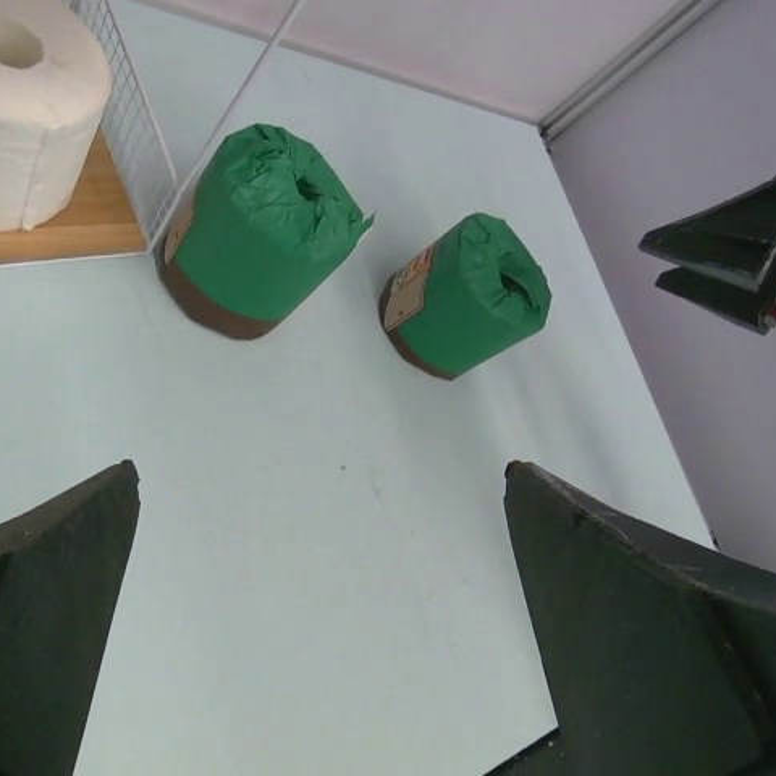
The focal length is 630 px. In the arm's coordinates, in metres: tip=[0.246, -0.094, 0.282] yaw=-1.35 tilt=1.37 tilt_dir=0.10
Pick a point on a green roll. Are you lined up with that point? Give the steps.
Green roll: pixel (472, 295)
Spot straight below the gripper: (70, 606)
Error right in the picture ≈ 0.248 m
Error up in the picture ≈ 0.244 m
Picture right, in the arm's axes = (cos(yaw), sin(yaw)) = (cos(-1.35), sin(-1.35)) = (0.219, -0.976)
Picture up, in the arm's axes = (-sin(yaw), cos(yaw)) = (0.976, 0.219)
Move = error right × picture right + error up × picture up = 0.248 × (0.219, -0.976) + 0.244 × (0.976, 0.219) = (0.292, -0.189) m
Target = tip + move = (0.246, -0.094) + (0.292, -0.189) = (0.538, -0.283) m
Length of the move = √(0.292² + (-0.189)²) = 0.348 m
Lined up (within 0.02 m)? 0.348 ≥ 0.02, so no
